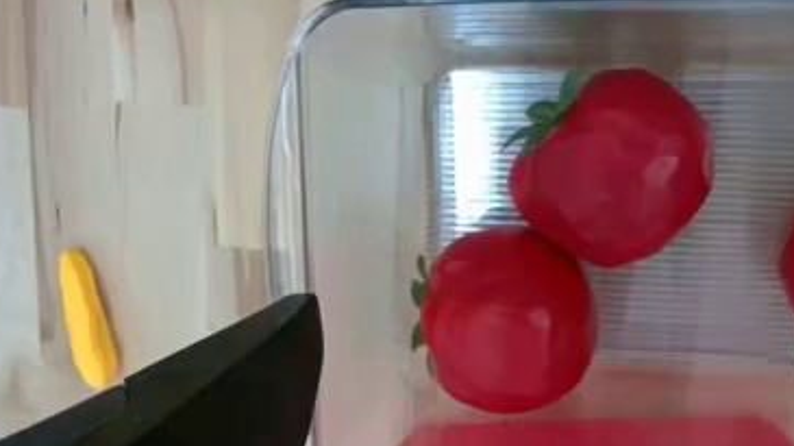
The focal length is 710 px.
[request] Rotate the picture 90 degrees clockwise: which edge, top or bottom, is the red tomato at (612, 166) now closer to? Return JSON.
[reply] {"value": "bottom"}
[request] If fog creeps into the image from the top edge, which of the red round fruit at (505, 307) or the red tomato at (612, 166) is swallowed first? Return JSON.
[reply] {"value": "the red tomato"}
